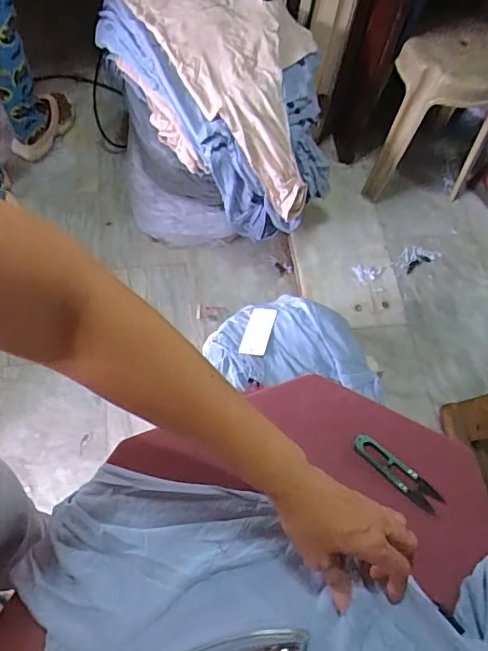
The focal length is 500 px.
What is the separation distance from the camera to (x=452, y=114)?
5.674 ft

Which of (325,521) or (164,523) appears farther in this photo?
(164,523)

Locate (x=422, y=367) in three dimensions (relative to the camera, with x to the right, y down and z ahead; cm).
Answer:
(50.7, 12.0, 143.6)

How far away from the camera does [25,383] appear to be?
1.35 meters

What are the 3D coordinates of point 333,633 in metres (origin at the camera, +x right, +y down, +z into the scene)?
(0.079, 0.272, 0.429)

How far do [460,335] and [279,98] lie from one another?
82.8 centimetres

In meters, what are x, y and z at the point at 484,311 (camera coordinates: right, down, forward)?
(0.709, -0.040, 1.504)

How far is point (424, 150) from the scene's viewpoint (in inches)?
72.50

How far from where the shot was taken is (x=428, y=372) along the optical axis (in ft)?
4.67

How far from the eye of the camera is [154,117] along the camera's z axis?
1.31 m

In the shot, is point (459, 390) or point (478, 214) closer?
point (459, 390)

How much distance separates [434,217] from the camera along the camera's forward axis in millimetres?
1715

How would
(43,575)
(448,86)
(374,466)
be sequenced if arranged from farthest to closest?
1. (448,86)
2. (374,466)
3. (43,575)

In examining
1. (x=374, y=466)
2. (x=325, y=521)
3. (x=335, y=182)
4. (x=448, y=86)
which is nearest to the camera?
(x=325, y=521)

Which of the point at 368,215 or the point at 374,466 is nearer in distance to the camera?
the point at 374,466

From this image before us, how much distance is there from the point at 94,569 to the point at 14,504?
158mm

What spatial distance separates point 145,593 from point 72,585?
66 mm

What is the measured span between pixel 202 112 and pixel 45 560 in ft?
3.41

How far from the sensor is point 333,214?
5.399ft

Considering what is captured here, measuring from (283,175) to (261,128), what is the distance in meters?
0.12

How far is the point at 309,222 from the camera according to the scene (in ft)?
5.32

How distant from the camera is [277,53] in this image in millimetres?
1235

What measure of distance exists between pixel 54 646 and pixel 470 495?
1.335 feet
